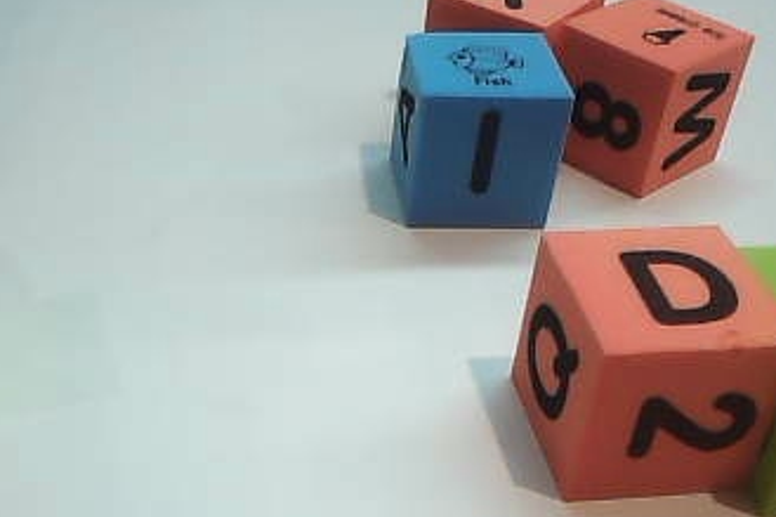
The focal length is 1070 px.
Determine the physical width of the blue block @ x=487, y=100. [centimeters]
roughly 5.9 cm

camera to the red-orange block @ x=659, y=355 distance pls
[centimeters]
roughly 24.7 cm

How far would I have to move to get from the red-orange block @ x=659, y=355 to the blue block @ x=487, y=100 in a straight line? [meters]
roughly 0.129 m

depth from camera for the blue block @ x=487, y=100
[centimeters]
roughly 34.4 cm

